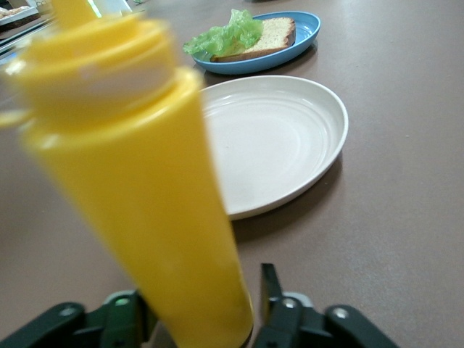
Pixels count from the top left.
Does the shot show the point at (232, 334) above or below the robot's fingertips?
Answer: Below.
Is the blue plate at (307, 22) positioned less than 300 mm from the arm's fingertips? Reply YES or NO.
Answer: NO.
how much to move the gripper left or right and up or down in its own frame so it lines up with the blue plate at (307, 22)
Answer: Right 128 mm, up 265 mm.
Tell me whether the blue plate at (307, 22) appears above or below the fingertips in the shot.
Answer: Above.
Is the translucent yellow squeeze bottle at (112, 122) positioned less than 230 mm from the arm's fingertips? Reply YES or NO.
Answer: YES.
